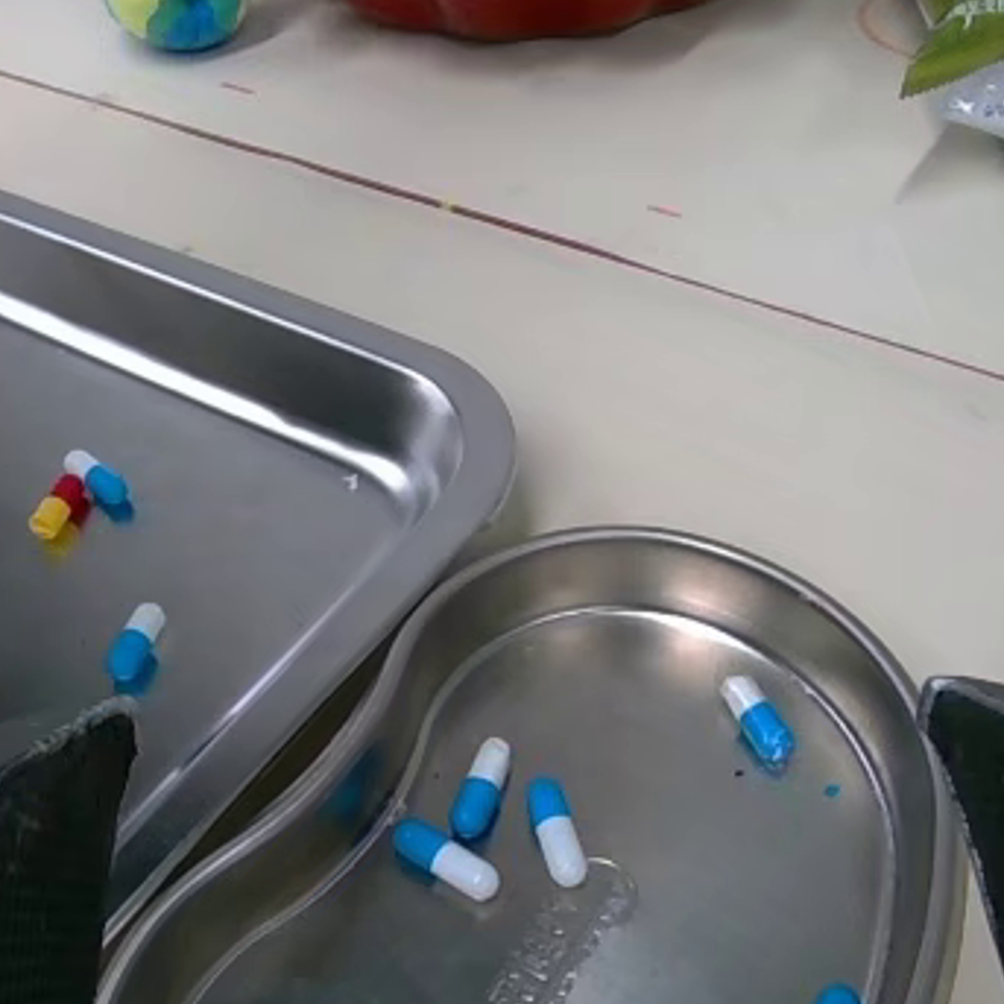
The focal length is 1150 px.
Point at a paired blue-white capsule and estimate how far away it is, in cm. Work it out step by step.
Position in the image: (759, 724)
Endpoints: (730, 680), (787, 765)
Apparent size = √((787 - 730)² + (765 - 680)²) = 102 px
True size ≈ 2.1 cm
Depth = focal length · true size / apparent size = 1150 · 2.1 / 102 = 23.7 cm
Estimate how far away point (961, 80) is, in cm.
33.3
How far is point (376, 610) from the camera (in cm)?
23.6
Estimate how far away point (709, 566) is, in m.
0.24
